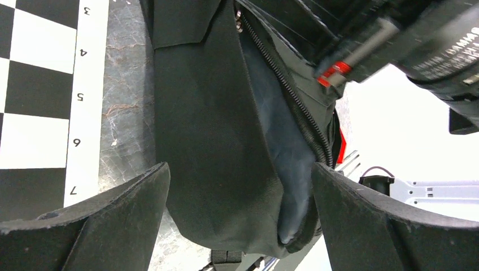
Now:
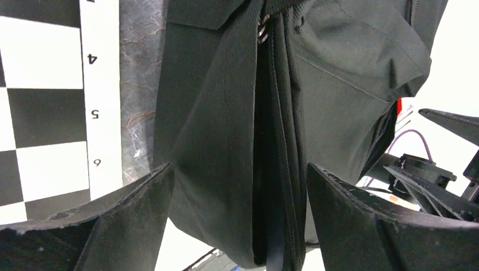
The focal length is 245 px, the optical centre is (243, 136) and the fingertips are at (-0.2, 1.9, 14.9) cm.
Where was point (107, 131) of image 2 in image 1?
[89, 114]
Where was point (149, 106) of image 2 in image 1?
[127, 101]
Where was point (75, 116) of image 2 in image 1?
[62, 95]
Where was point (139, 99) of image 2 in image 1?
[119, 93]
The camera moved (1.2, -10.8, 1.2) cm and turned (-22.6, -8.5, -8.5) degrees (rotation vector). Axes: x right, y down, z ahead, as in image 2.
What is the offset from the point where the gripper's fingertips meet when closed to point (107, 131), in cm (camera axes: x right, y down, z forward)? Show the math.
Same point in image 1: (89, 114)
Lens distortion: small
Corrected for the turn = (89, 114) rotated by (22.6, 8.5, 8.5) degrees = (131, -9)
Shift in y = -9 − 131 = -140 px
Pixels from centre = -9 − 136 = -145 px
Depth = (focal length × move down − pixels from centre × move ahead) / shift = (245 × (-10.8) − (-145) × 1.2) / (-140) = (-2646 − (-174)) / (-140) = -2472 / (-140) = 17.7 cm
Right of the camera = (x − centre x) × depth / focal length = (107 − 243) × 17.7 / 245 = -9.8 cm
Down from the camera = (y − centre y) × depth / focal length = (131 − 136) × 17.7 / 245 = -0.4 cm
Offset = (right, down, depth) − fingertips = (-9.8, -0.4, 17.7) − (-0.2, 1.9, 14.9) = (-9.6, -2.3, 2.8) cm
Between the fingers? no
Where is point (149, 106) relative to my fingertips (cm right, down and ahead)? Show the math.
Same point in image 1: (127, 101)
Lens distortion: small
Corrected for the turn = (127, 101) rotated by (22.6, 8.5, 8.5) degrees = (169, -21)
Shift in y = -21 − 106 = -127 px
Pixels from centre = -21 − 136 = -157 px
Depth = (focal length × move down − pixels from centre × move ahead) / shift = (245 × (-10.8) − (-157) × 1.2) / (-127) = (-2646 − (-188.4)) / (-127) = -2457.6 / (-127) = 19.4 cm
Right of the camera = (x − centre x) × depth / focal length = (149 − 243) × 19.4 / 245 = -7.4 cm
Down from the camera = (y − centre y) × depth / focal length = (106 − 136) × 19.4 / 245 = -2.4 cm
Offset = (right, down, depth) − fingertips = (-7.4, -2.4, 19.4) − (-0.2, 1.9, 14.9) = (-7.2, -4.3, 4.5) cm
Between the fingers? no
